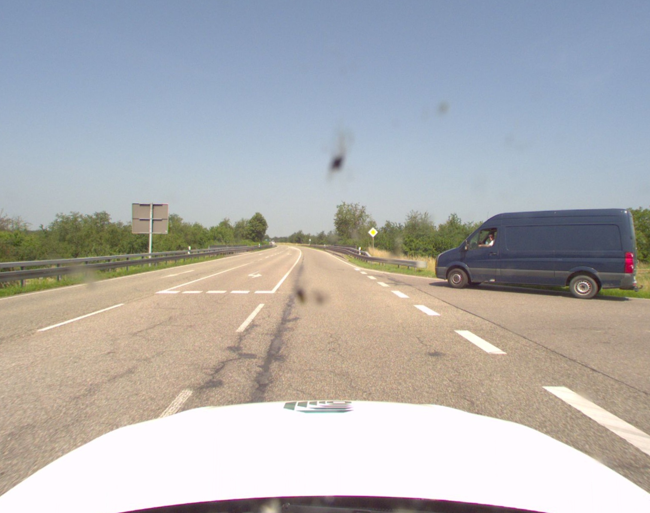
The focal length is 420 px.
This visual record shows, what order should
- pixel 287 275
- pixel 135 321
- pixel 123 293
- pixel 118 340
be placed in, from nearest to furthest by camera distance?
pixel 118 340 → pixel 135 321 → pixel 123 293 → pixel 287 275

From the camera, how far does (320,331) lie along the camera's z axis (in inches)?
270

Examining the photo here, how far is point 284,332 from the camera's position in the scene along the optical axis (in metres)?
6.82

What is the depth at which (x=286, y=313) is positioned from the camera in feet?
28.3

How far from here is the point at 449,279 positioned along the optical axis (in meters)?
14.6

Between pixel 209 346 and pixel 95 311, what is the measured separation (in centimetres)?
415

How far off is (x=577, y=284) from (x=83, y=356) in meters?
12.6

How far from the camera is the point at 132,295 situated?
37.0 ft

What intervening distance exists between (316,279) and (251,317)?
25.2ft

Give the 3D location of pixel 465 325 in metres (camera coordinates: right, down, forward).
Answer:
(2.49, 1.20, 7.54)

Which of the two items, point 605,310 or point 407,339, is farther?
point 605,310

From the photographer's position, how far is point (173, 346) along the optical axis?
19.0 feet

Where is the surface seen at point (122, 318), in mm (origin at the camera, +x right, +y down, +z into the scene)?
(-3889, 1171, 7879)

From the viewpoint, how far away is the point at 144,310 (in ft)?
28.7

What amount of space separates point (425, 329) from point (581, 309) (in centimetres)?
469

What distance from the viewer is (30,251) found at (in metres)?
66.0

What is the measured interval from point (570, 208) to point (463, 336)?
327 inches

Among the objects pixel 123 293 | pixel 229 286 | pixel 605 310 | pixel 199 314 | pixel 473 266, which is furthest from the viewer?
pixel 473 266

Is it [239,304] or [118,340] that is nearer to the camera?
[118,340]

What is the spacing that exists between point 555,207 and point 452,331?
8.06 metres

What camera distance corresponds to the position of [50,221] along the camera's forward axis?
77.8m

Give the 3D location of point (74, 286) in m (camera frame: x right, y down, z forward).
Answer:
(-8.32, 0.98, 13.55)

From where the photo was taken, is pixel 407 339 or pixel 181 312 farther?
pixel 181 312
